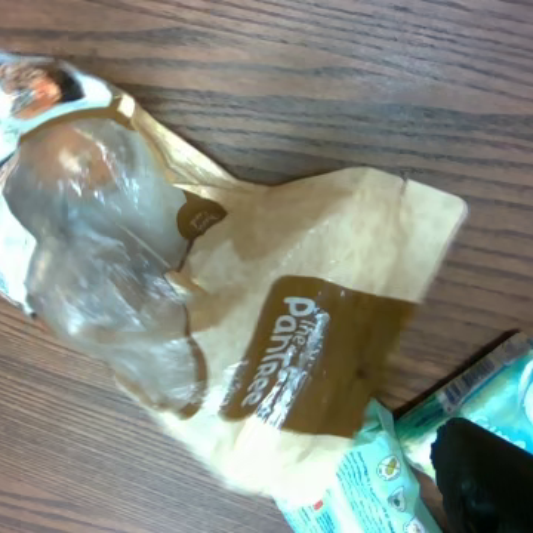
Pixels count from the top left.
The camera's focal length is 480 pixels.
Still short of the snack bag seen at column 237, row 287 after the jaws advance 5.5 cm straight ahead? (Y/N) Y.
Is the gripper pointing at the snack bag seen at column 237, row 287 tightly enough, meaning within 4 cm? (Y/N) Y.
